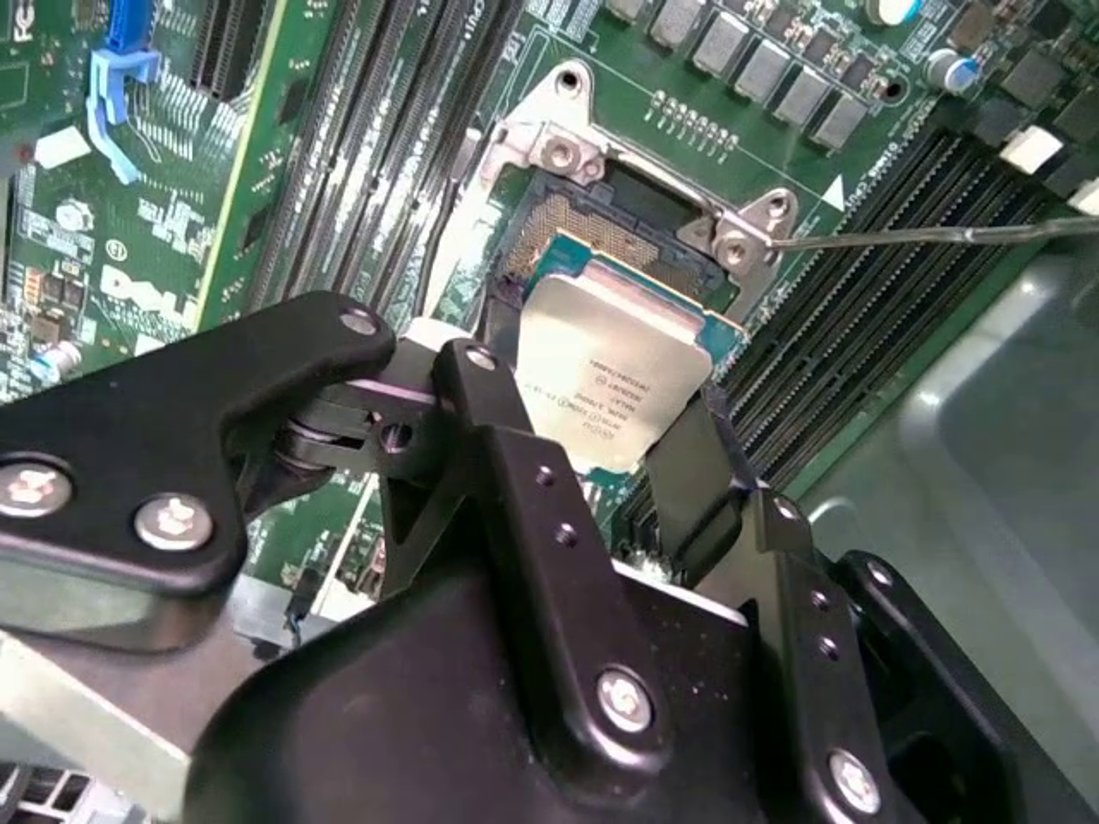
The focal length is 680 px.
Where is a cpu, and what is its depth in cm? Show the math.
Position in the image: (617, 369)
Opposite edges: (520, 315), (681, 411)
Span in the image = sqrt((681 - 520)^2 + (411 - 315)^2) = 187 px
Physical span: about 4.2 cm
Depth = focal length * physical span / span in the image = 680 * 4.2 / 187 = 15.3 cm
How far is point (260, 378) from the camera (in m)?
0.08
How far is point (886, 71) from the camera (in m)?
0.14
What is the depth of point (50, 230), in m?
0.17
